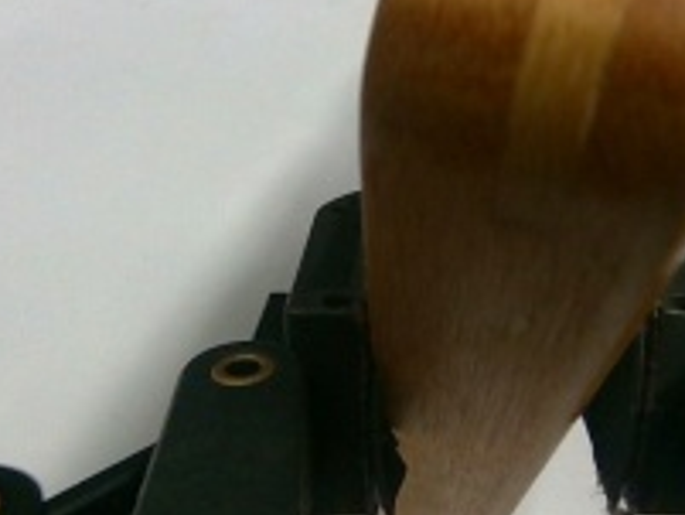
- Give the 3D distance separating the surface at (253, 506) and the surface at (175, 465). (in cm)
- ~0.9 cm.
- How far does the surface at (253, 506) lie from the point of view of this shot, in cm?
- ~5.8 cm.
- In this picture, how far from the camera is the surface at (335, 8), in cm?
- ~41.2 cm.
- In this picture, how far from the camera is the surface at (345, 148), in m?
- ~0.319 m.
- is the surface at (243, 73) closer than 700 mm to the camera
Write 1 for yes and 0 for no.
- 1
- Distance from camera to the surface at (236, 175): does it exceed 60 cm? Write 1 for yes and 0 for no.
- 0
